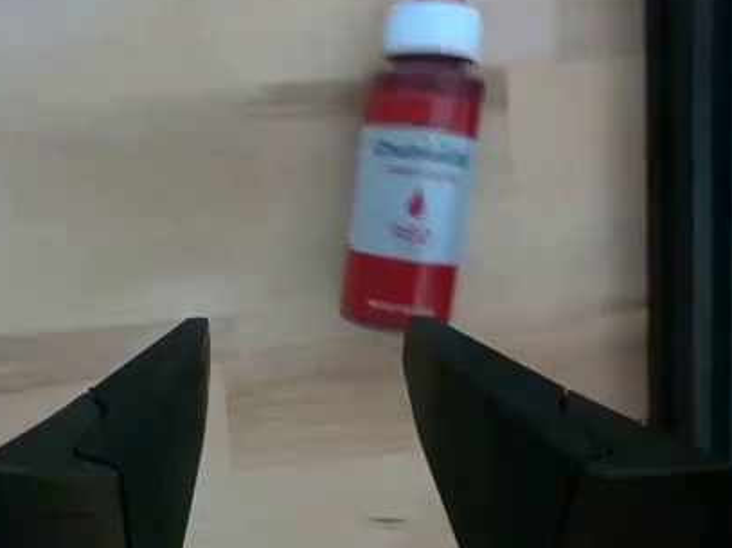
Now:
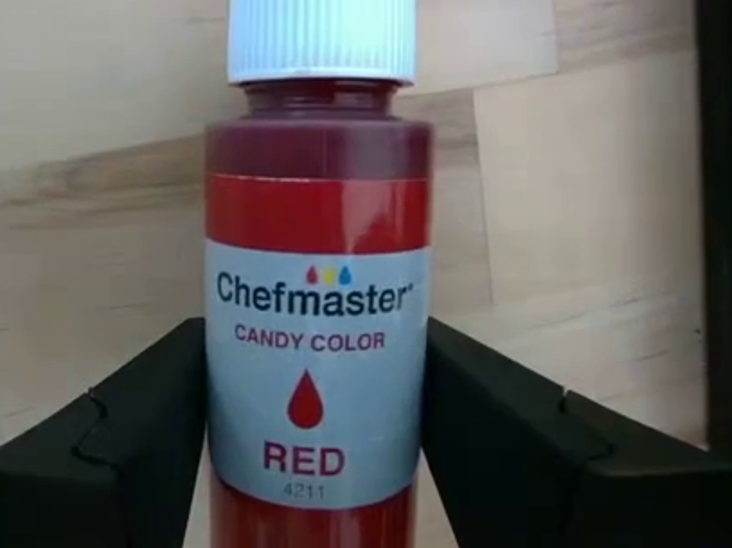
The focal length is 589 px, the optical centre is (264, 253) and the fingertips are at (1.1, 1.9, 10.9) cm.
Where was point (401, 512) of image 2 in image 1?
[451, 277]
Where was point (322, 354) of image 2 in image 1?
[428, 181]
